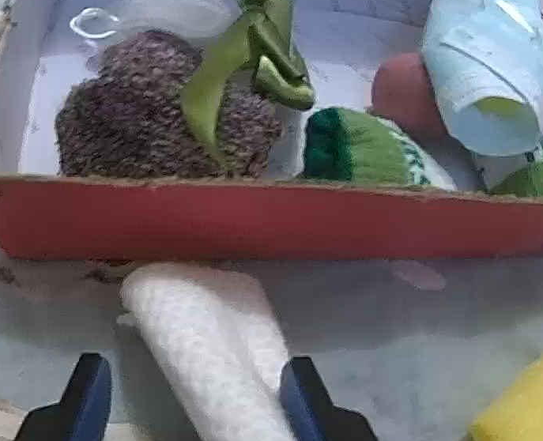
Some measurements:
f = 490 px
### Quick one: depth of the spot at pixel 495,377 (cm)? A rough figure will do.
around 17 centimeters

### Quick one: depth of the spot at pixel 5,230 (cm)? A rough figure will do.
around 13 centimeters

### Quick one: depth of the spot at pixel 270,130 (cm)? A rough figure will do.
around 16 centimeters

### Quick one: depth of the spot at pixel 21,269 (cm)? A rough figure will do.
around 14 centimeters

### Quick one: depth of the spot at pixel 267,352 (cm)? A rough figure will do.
around 13 centimeters

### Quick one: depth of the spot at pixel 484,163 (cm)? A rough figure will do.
around 21 centimeters

